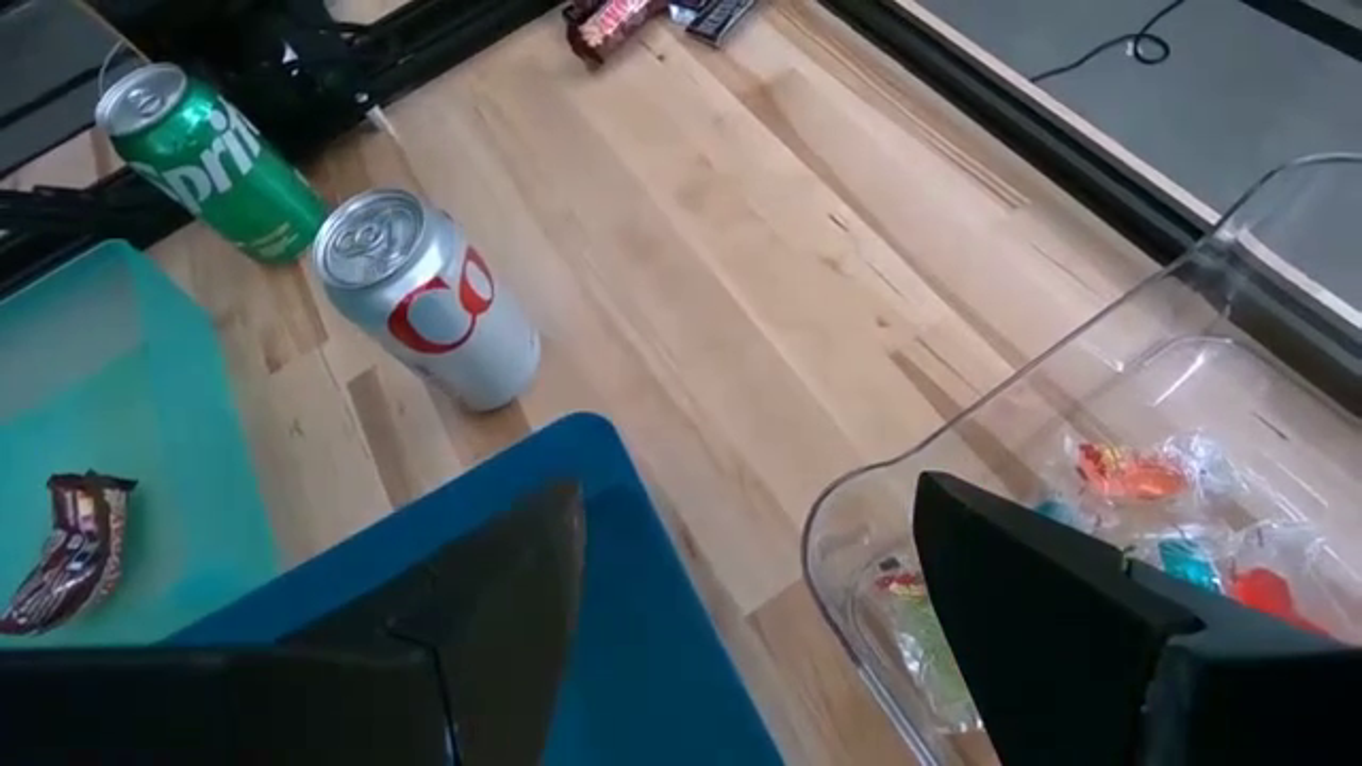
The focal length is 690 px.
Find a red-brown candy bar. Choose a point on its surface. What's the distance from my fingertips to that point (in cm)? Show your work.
Where the fingertips would meet: at (760, 501), depth ≈ 10.9 cm
Red-brown candy bar: at (73, 577), depth ≈ 37.4 cm
Forward = object depth − fingertip depth = 37.4 − 10.9 = 26.5 cm
Right of the fingertips ≈ -35.1 cm
Down from the fingertips ≈ 8.8 cm
Distance = √(forward² + right² + down²) = √(26.5² + (-35.1)² + 8.8²) = 44.9 cm
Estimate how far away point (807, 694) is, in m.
0.30
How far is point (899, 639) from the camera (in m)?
0.29
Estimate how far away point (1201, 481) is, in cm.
30.2
